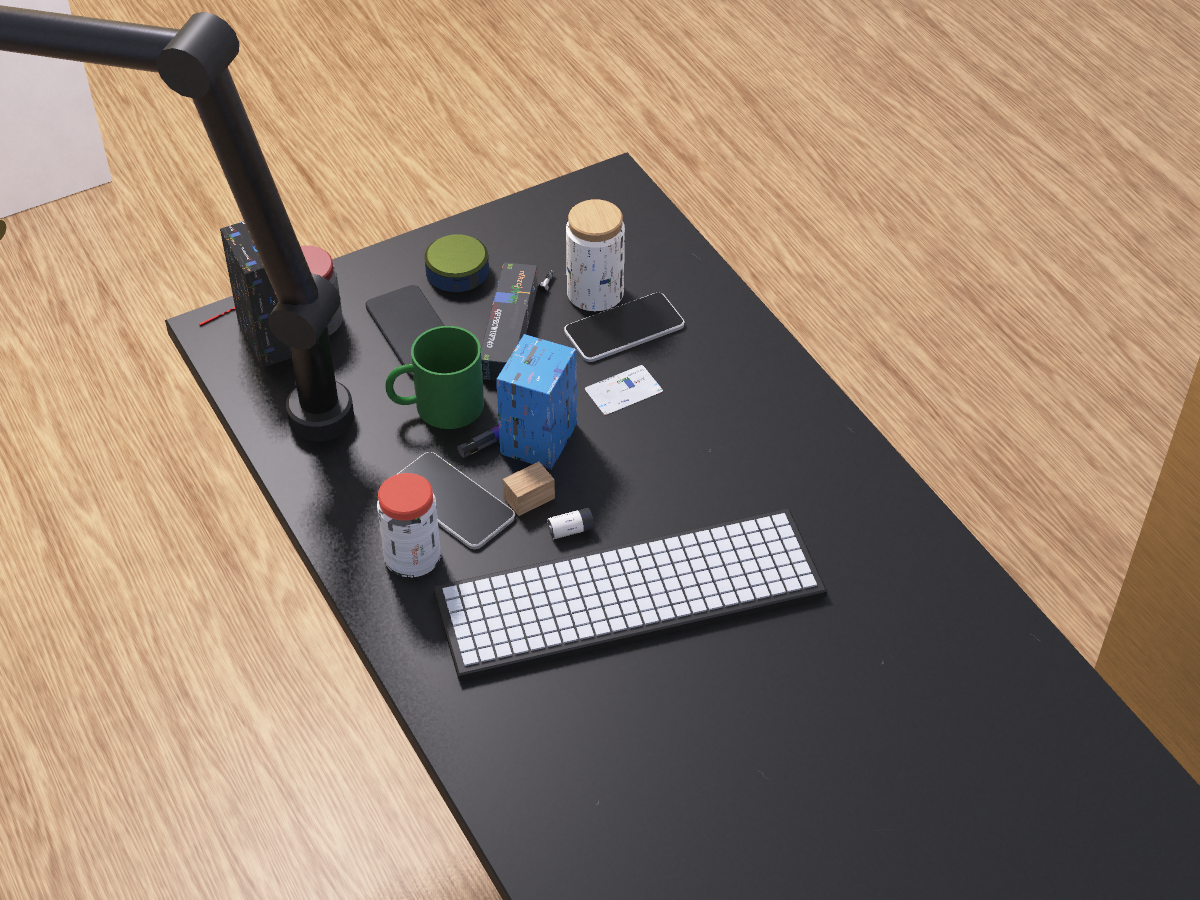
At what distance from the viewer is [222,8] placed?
14.758 ft

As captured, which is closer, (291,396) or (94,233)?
(291,396)

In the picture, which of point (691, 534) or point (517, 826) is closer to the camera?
point (517, 826)

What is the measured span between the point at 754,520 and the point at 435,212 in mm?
1940

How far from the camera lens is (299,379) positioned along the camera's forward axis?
2.29 m

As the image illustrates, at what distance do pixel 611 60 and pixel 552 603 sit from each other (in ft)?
8.06

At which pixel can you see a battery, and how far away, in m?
(479, 442), 2.321 m

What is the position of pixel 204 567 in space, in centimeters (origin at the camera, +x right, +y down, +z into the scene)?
(-70.4, 20.9, 336.9)

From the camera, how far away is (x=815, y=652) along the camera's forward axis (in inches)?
83.91

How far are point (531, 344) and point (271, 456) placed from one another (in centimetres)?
35.3

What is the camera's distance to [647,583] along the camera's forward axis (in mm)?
2175

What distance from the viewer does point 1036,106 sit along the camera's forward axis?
4255 mm

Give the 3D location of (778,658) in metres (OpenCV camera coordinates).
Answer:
(0.200, 0.234, 2.126)

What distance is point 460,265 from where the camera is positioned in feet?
8.22

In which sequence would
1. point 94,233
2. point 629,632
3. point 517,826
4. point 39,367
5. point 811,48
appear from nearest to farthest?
point 517,826 → point 629,632 → point 39,367 → point 94,233 → point 811,48

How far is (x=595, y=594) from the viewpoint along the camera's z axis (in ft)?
7.11

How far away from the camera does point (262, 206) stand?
2097 mm

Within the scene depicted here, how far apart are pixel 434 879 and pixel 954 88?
2.27 m
